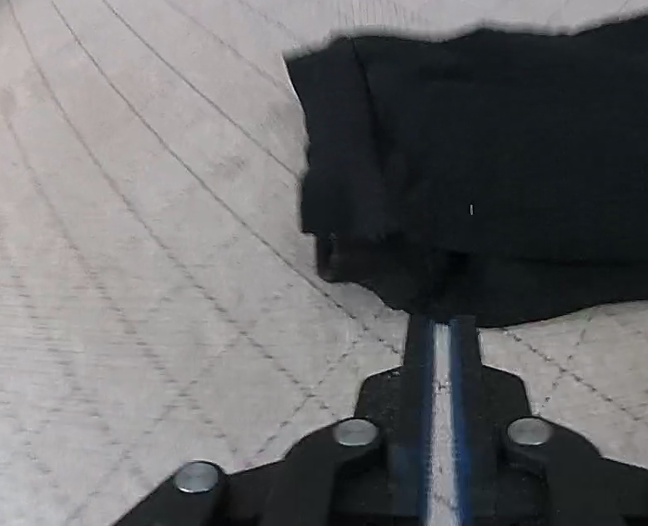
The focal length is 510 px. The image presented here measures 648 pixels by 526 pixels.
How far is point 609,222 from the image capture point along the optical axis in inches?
7.24

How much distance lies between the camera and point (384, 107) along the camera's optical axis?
218mm

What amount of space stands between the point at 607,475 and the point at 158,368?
0.550 ft

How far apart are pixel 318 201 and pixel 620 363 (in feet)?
0.445

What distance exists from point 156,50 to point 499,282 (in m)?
0.246

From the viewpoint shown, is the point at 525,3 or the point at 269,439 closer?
the point at 269,439

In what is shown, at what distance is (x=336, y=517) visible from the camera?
0.071 meters

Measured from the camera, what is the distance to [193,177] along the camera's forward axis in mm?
241

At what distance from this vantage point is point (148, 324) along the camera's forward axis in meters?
0.203

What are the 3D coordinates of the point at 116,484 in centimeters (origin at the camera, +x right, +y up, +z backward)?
(-8.1, -8.3, -17.0)

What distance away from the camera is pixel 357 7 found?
0.301 metres

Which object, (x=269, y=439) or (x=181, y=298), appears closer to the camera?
(x=269, y=439)

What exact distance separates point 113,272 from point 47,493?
0.101 metres

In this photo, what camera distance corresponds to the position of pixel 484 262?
0.190 m

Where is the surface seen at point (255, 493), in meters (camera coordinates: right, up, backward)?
(-0.013, -0.037, -0.078)

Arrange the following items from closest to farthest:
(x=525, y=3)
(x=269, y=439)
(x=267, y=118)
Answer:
(x=269, y=439)
(x=267, y=118)
(x=525, y=3)

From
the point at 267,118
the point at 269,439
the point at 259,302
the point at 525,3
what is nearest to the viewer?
the point at 269,439

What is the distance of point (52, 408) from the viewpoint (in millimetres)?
185

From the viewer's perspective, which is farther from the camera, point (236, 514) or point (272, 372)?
point (272, 372)

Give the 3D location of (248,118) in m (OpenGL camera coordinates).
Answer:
(-0.041, 0.073, -0.258)

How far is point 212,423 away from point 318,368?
0.045m

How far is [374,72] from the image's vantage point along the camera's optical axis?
23.0cm

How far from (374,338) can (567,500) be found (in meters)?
0.134
